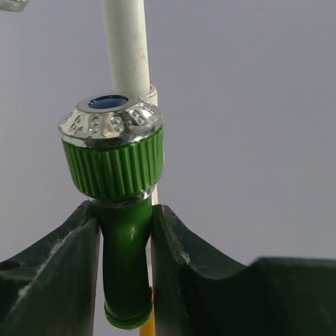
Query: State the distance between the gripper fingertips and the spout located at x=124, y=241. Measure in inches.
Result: 1.3 in
